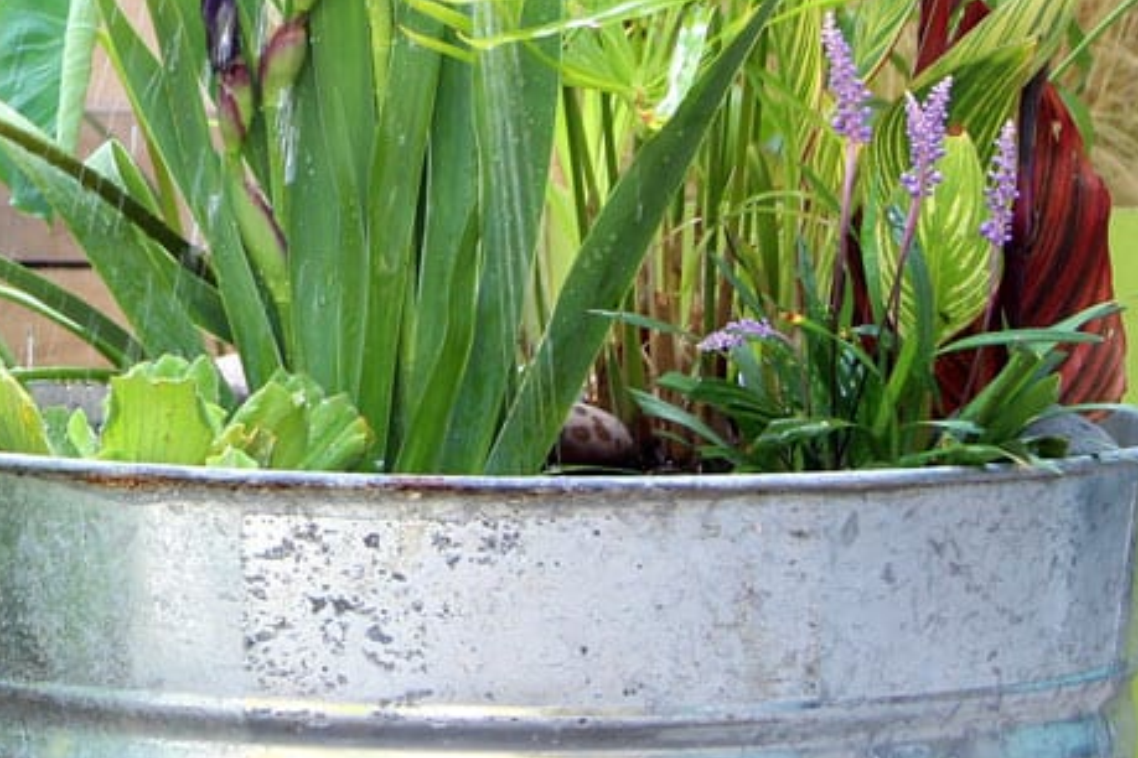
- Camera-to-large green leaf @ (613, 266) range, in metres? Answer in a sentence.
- From the lens, the large green leaf @ (613, 266) is about 1.82 metres away.
